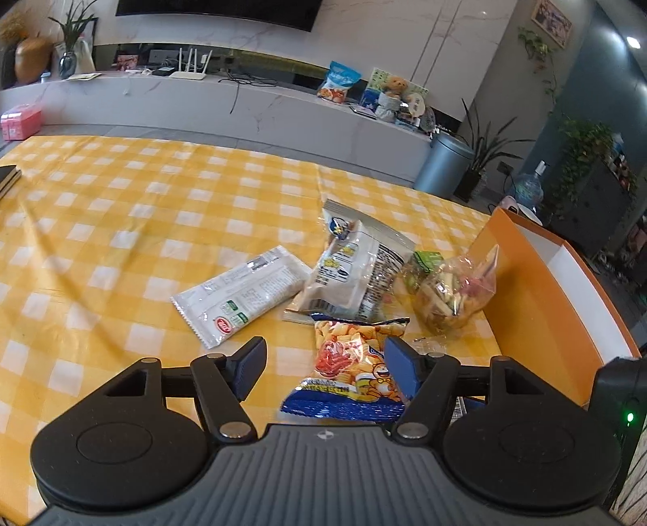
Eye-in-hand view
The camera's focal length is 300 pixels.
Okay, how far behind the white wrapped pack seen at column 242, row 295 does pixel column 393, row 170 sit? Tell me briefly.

Looks like 144.4 centimetres.

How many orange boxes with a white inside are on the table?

There is one orange box on the table.

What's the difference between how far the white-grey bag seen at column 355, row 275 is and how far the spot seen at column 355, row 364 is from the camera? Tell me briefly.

By about 4.4 centimetres.

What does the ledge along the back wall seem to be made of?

White marble or marble-look stone

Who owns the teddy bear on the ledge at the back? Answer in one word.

Unknown

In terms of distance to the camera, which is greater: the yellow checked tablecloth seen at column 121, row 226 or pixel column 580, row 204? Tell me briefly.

Pixel column 580, row 204 is farther.

